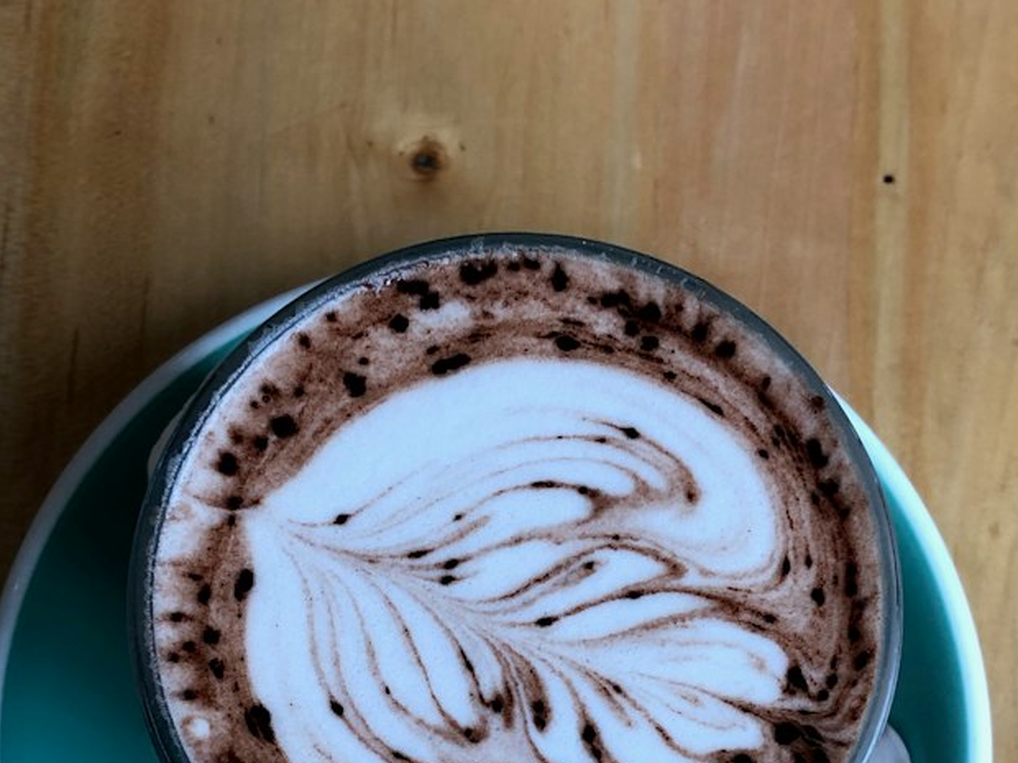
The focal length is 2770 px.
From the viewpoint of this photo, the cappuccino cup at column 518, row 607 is 36 centimeters away.
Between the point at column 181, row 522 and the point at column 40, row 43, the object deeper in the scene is the point at column 40, row 43.
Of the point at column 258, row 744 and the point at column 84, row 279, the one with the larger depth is the point at column 84, row 279.
